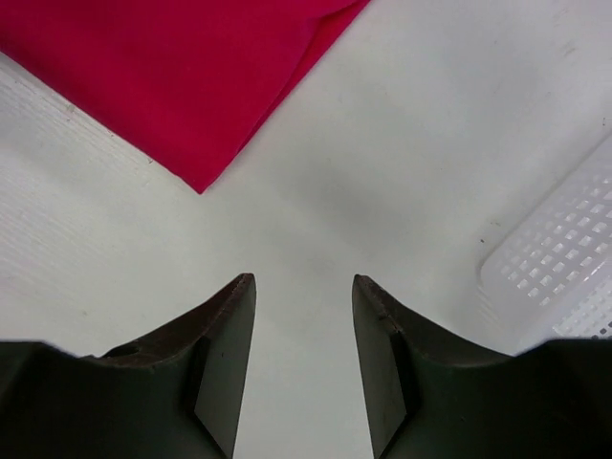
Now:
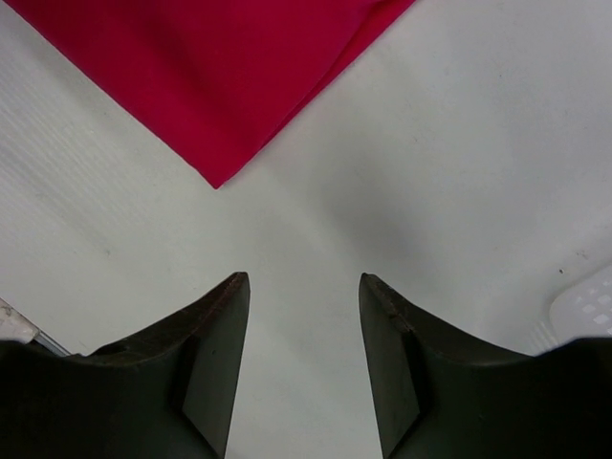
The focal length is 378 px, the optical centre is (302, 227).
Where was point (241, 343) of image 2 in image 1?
on the gripper
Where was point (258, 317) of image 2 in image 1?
hidden
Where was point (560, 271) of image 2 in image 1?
[482, 240]
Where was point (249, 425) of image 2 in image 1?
[249, 435]
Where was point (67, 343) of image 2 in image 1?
hidden
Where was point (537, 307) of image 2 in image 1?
[472, 275]
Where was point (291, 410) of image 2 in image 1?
[284, 413]
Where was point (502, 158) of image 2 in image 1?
[406, 159]
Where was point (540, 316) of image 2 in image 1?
[476, 281]
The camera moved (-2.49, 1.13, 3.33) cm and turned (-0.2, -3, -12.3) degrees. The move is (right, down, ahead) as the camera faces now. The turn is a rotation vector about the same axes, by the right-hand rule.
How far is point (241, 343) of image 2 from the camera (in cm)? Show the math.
In image 1: it moves with the camera, so can't triangulate
Depth by eye ≈ 13.7 cm
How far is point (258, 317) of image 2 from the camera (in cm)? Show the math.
In image 1: hidden, so can't triangulate
Depth by eye ≈ 27.4 cm
